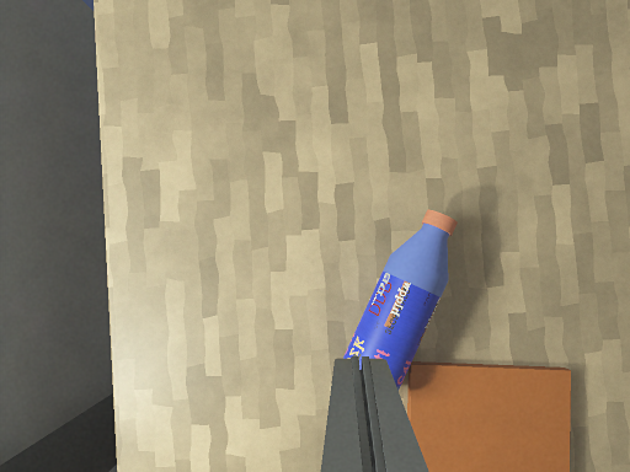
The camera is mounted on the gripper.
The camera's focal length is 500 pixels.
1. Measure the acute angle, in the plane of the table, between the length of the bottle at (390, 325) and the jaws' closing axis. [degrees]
66°
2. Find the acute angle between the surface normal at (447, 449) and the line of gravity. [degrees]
0°
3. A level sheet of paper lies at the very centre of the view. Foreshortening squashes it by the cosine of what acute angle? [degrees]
3°
